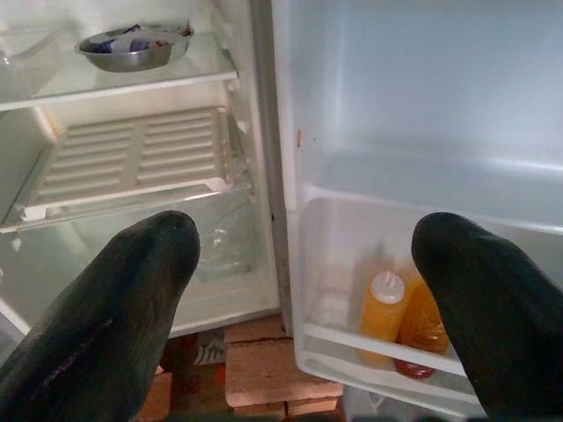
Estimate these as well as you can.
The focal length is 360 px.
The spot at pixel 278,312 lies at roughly 0.652 m from the camera.
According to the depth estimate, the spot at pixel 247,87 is 0.360 m from the camera.
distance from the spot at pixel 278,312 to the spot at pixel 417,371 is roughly 0.278 m
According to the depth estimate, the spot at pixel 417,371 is 0.436 m from the camera.
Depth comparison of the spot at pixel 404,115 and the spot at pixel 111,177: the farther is the spot at pixel 111,177.
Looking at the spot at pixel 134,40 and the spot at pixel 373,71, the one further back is the spot at pixel 134,40.
